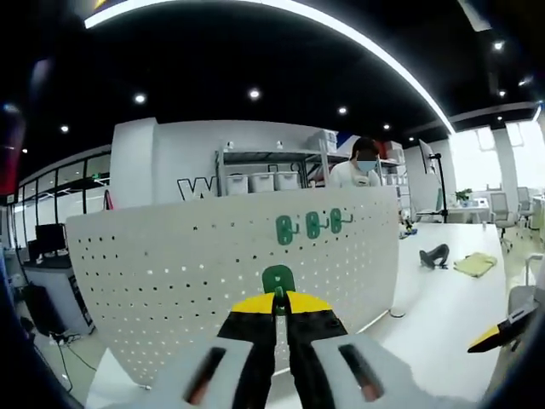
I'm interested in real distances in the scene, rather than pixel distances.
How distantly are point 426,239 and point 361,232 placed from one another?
108.4 centimetres

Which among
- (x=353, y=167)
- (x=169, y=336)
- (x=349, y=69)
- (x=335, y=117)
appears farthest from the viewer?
(x=335, y=117)

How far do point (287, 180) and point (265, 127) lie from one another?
1233 millimetres

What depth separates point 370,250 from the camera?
354 millimetres

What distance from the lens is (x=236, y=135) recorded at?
2.690m

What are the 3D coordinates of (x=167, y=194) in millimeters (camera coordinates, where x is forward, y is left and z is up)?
(2235, 1570, 202)

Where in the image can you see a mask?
(366, 165)

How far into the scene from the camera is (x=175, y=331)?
0.647 ft

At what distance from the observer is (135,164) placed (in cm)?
182.3

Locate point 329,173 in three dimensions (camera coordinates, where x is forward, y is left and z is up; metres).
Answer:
(2.571, -0.776, 0.526)

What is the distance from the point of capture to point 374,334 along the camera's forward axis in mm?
330

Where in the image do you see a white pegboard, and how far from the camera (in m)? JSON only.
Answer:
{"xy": [170, 264], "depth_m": 0.204}

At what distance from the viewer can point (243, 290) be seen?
24.3 centimetres

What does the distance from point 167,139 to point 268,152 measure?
159.1 cm

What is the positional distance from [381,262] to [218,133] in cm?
282.4

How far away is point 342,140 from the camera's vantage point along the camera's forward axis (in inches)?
143.03

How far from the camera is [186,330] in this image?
0.206m

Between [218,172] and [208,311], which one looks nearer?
[208,311]

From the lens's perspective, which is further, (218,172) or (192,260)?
(218,172)
